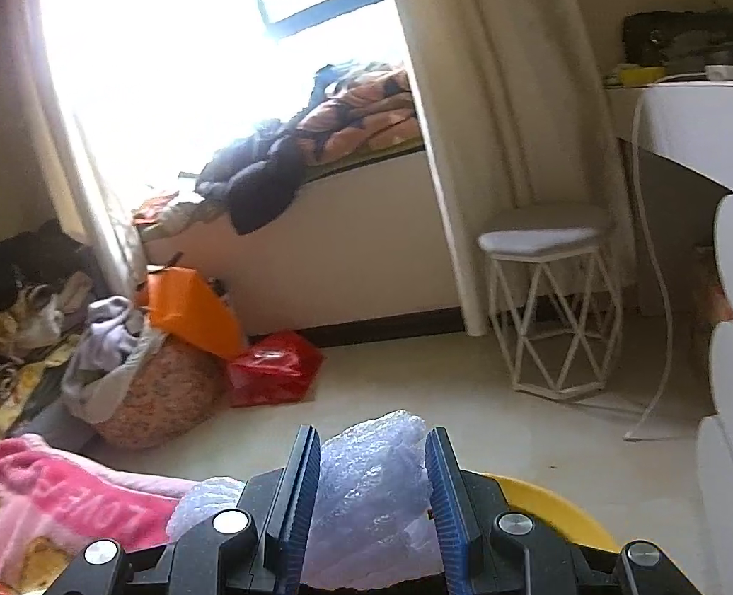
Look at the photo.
Relative to the camera, the surface at column 360, row 385 sits at a depth of 142.1 cm.
Measured from the camera, the surface at column 345, row 193 is 141.2 cm away.
Relative to the camera, the surface at column 103, row 333 sits at a depth of 135.7 cm.
Between the surface at column 621, row 114 and the surface at column 631, row 237, the more distant from the lens is the surface at column 631, row 237.
The estimated distance from the surface at column 501, row 263 to the surface at column 345, row 193 is 62.2 cm.
